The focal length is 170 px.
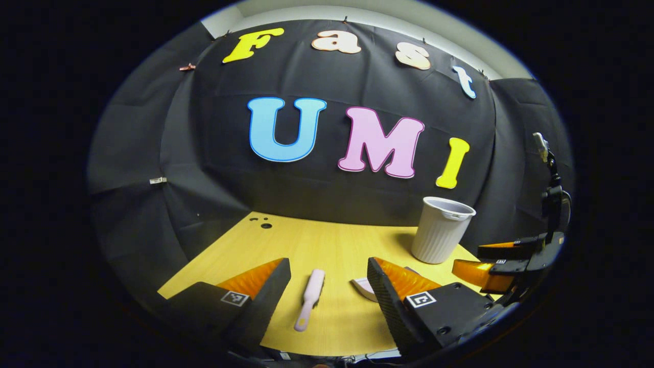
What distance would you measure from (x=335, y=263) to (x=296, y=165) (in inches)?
18.29

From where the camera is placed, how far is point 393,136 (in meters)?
0.594

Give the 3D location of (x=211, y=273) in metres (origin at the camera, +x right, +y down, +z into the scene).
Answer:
(-0.337, 0.283, 0.325)

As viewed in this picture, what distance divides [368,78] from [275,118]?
0.427 meters

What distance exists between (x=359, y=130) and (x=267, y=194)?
0.528 metres

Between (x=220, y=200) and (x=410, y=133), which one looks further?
(x=220, y=200)

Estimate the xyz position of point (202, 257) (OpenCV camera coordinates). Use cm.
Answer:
(-41.6, 26.2, 37.7)

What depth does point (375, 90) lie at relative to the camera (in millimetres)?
532

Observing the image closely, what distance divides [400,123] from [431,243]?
1.753ft

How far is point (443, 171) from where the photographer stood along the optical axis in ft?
2.086

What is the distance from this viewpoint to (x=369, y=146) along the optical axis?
61.8 cm

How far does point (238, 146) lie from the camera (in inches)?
25.37

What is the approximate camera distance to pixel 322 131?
2.019 feet

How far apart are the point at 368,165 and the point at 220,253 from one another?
68.8cm

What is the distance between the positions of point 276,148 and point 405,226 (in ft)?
2.522

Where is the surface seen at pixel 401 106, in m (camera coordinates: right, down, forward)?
(0.306, -0.386, 0.545)

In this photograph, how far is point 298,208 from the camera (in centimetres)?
76.1

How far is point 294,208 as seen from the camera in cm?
76.4

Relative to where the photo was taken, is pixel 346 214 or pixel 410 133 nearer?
pixel 410 133

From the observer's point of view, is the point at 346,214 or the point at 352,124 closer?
the point at 352,124

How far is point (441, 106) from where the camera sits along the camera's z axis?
0.509 meters
